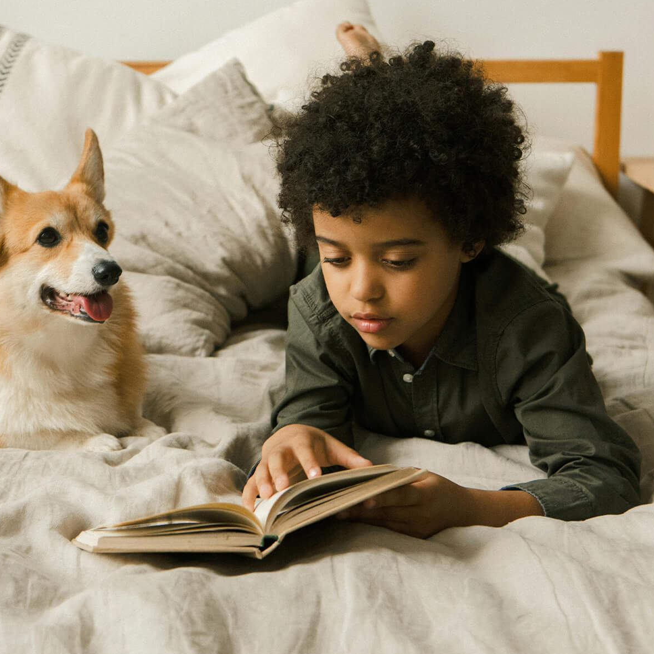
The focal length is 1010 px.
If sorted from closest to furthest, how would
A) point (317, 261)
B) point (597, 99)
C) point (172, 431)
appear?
point (172, 431) → point (317, 261) → point (597, 99)

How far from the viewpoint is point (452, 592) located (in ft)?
2.58

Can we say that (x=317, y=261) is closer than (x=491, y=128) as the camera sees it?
No

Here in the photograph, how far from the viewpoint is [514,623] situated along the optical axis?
2.51 feet

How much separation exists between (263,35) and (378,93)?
1.15m

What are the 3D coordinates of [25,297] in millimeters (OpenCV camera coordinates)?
(-345, -33, 1137)

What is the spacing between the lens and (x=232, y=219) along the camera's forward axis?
5.20 feet

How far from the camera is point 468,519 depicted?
953mm

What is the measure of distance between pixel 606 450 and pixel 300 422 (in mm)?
332

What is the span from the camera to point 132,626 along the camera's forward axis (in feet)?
2.41

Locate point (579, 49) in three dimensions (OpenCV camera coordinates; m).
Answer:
(0.60, -0.66, 2.39)

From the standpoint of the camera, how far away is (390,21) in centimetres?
239

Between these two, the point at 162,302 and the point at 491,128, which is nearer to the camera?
the point at 491,128

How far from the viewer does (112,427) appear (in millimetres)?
1213

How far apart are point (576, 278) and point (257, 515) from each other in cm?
113

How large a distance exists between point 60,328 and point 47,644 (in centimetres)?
51

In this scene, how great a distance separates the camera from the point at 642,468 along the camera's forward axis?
1.14m

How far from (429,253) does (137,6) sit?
5.22 ft

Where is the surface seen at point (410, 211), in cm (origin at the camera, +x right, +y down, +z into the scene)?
(8, -12, 103)

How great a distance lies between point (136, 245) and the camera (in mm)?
1535

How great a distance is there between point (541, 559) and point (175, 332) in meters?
0.76

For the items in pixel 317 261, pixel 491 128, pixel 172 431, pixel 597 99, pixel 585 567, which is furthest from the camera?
pixel 597 99
